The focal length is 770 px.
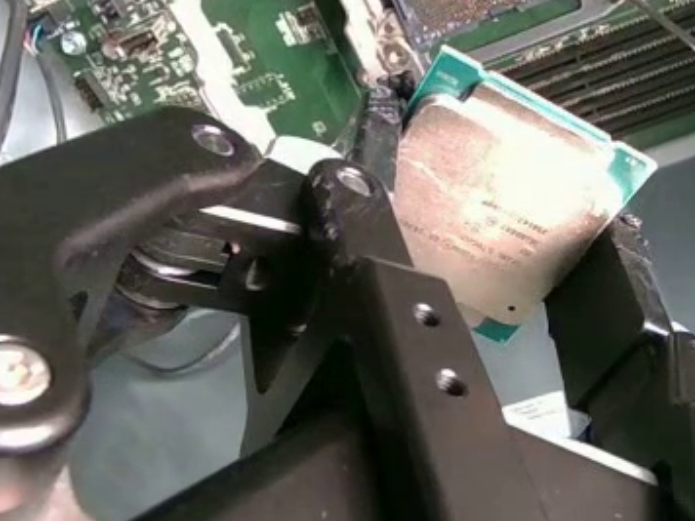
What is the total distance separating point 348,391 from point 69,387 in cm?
3.5

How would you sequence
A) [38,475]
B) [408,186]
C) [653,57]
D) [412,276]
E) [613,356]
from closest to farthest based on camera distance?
[38,475] < [412,276] < [613,356] < [408,186] < [653,57]

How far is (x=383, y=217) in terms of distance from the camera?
11.2 centimetres

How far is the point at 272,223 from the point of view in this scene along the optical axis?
11.3 cm

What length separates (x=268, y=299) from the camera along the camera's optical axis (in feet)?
0.386

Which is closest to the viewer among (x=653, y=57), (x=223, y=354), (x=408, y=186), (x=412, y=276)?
(x=412, y=276)

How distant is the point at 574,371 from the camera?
0.130 metres

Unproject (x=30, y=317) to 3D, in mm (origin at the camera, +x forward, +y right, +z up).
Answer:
(72, -28, -5)

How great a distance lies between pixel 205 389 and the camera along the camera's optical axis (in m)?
0.282

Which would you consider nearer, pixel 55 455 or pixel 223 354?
pixel 55 455

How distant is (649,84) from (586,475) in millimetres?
203

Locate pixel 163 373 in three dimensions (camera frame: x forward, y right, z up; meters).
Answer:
(0.302, -0.069, -0.043)

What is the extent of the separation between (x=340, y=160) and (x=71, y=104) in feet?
0.667

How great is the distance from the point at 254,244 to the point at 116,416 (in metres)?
0.204

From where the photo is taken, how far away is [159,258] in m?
0.111

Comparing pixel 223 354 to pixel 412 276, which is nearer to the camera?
pixel 412 276

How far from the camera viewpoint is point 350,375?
92mm

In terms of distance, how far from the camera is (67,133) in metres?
0.300

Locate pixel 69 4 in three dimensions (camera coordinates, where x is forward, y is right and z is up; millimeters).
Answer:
(260, -90, 84)

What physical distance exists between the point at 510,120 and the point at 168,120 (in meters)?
0.060

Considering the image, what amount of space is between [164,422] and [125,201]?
7.91 inches

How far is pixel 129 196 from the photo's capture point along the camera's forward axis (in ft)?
0.303
